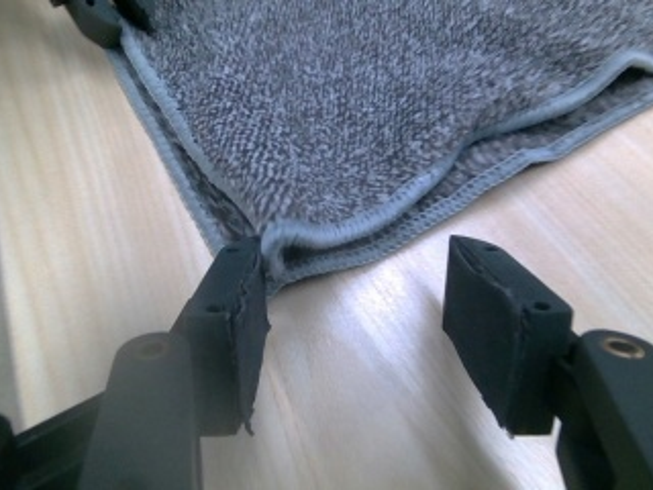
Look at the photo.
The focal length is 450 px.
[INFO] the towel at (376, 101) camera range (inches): 5.5
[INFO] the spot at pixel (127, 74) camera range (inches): 6.5
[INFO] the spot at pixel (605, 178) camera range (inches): 5.2
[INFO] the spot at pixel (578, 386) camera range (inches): 2.5
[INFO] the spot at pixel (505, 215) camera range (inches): 5.0
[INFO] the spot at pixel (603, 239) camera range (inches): 4.8
